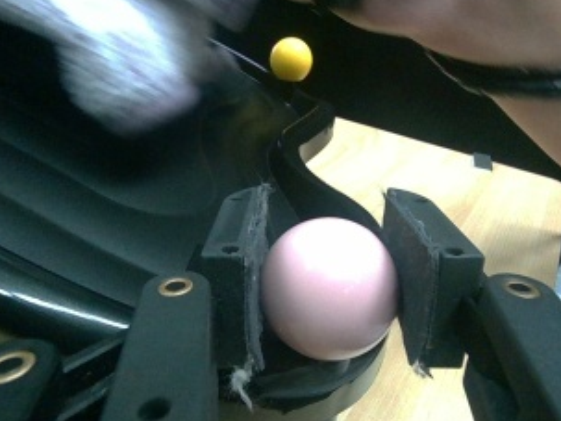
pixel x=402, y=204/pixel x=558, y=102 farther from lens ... pixel x=558, y=102
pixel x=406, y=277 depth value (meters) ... 0.089
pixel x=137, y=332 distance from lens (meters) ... 0.062
